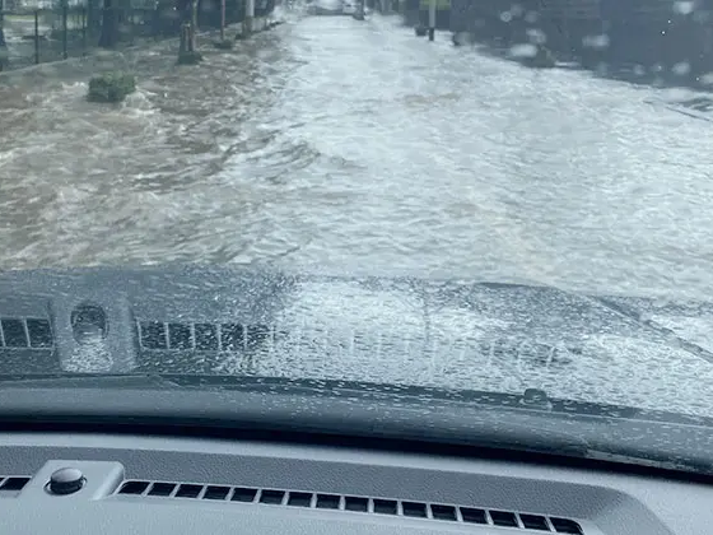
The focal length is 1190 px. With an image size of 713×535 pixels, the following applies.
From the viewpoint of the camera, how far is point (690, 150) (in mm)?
16437

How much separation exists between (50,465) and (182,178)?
10.9m

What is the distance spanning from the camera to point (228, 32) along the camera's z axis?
46921 millimetres

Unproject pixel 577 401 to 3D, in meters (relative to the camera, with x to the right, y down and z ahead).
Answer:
(0.52, 0.32, 2.81)

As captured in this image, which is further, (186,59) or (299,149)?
(186,59)

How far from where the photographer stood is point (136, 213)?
11072 mm

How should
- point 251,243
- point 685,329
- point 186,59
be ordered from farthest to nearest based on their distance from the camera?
point 186,59 > point 251,243 > point 685,329

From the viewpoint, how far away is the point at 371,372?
3018mm

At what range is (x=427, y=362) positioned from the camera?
10.3 feet

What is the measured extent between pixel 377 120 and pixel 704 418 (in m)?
16.7

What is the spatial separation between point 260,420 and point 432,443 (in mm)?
388

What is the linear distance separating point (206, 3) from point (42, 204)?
134 feet

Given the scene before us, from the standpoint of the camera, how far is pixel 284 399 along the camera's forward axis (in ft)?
9.01

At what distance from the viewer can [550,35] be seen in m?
45.3

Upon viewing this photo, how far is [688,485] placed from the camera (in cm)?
247

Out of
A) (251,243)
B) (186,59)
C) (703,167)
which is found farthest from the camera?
(186,59)

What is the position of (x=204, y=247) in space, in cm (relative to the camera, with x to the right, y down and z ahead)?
(-122, -16, 955)

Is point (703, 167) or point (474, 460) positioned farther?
point (703, 167)

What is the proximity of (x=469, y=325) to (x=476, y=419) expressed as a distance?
3.60 feet

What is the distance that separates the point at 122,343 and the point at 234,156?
11853 millimetres

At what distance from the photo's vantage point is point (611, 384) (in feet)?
9.80

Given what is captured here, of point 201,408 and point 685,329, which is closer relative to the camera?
point 201,408

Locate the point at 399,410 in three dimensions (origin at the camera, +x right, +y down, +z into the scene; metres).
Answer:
(0.10, 0.32, 2.66)
